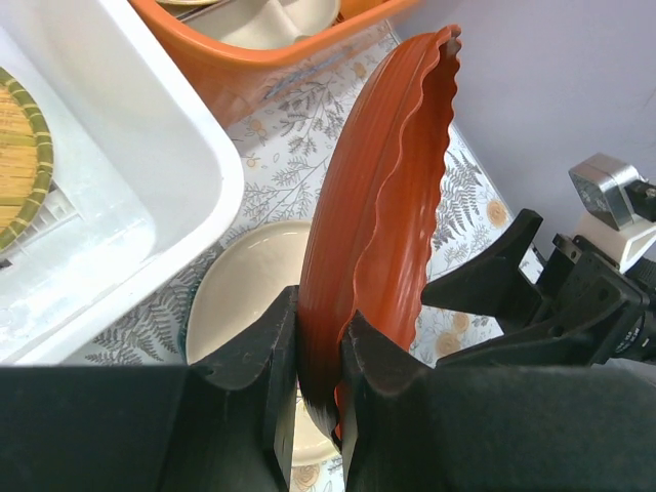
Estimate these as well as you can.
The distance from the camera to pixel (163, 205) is 29.4 cm.
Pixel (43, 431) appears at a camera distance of 3.1 cm.
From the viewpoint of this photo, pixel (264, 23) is 37.3 cm away.
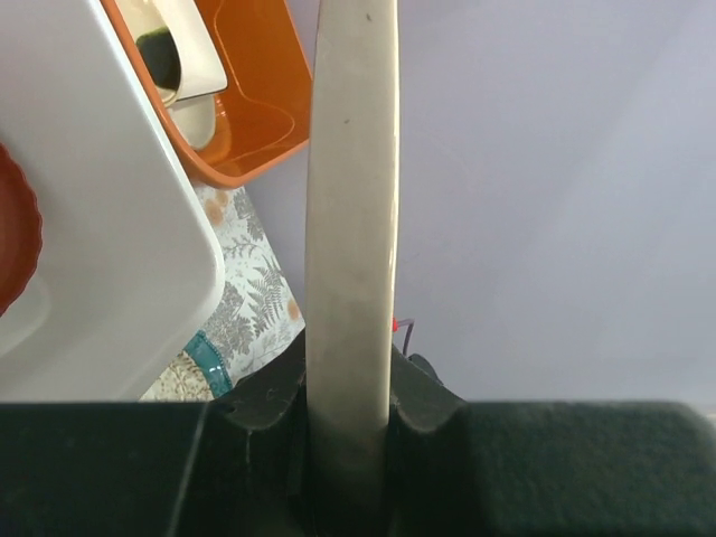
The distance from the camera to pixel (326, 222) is 7.4 cm.
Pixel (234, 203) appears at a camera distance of 67.4 cm.
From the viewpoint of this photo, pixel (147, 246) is 31.0 cm away.
